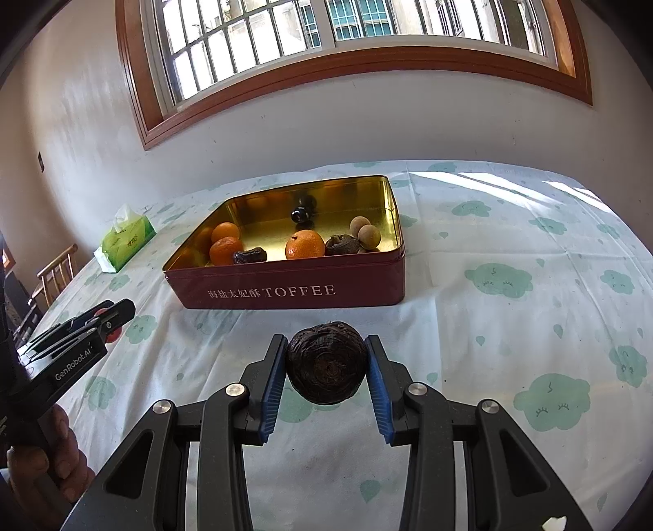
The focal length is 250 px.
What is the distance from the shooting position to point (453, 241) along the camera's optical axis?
245 millimetres

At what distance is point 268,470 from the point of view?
11.5cm

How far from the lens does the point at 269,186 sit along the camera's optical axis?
0.51m

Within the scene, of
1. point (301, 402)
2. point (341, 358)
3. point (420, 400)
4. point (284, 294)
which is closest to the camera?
point (420, 400)

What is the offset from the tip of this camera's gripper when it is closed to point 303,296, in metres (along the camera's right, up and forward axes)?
(-0.018, 0.022, 0.075)

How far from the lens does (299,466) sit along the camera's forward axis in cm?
11.5

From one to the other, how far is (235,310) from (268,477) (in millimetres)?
155

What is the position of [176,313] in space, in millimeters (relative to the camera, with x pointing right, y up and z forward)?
(-164, -39, 243)

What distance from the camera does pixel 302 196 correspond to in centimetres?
33.4

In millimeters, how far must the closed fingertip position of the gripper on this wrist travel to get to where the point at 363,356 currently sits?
30

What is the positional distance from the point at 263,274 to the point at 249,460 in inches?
5.42

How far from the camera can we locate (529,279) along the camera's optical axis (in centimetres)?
18.0

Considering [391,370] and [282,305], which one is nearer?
[391,370]

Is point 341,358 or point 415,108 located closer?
point 341,358

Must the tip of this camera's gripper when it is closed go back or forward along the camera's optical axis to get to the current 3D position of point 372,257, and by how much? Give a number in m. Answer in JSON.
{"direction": "forward", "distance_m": 0.043}

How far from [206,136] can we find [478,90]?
0.80 meters

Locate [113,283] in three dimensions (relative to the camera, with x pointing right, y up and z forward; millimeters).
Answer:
(-394, -9, 345)

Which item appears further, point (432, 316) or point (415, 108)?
point (415, 108)

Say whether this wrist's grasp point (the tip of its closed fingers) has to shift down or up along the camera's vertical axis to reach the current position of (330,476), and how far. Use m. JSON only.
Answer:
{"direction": "down", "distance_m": 0.074}

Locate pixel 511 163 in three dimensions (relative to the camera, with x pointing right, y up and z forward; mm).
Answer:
(496, 306, 481)

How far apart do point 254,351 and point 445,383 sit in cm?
14.2

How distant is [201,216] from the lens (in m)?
0.47

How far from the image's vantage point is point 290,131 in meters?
0.60

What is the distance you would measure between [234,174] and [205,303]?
2.111 feet

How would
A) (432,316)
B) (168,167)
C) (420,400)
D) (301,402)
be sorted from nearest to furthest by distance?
(420,400) < (301,402) < (432,316) < (168,167)

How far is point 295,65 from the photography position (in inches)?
18.31

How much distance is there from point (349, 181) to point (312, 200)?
0.06 m
